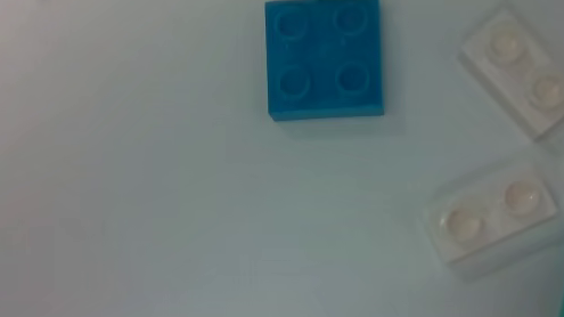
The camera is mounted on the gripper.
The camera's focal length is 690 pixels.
Which way would a fan aimed from the blue block located at (323,42) at the white block located at (501,54) push the air, left or right as seen by the camera?

right

If the arm picks up objects in order from the left of the image to the right, which does it grab first, the blue block located at (323,42) or the white block located at (501,54)?

the blue block

